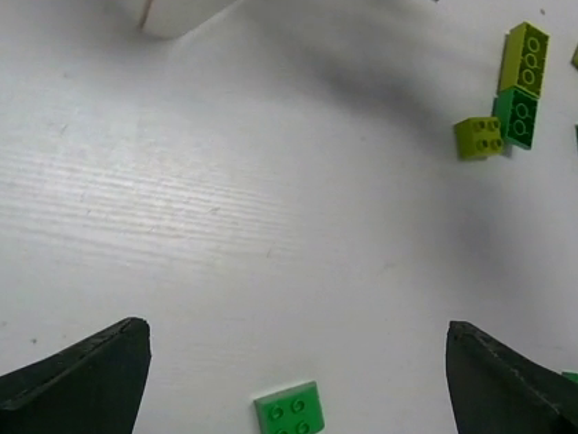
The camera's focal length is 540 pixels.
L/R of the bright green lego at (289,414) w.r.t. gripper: left
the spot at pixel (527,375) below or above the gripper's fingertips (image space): below
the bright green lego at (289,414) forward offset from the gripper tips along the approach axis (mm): 76
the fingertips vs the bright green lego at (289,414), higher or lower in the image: higher
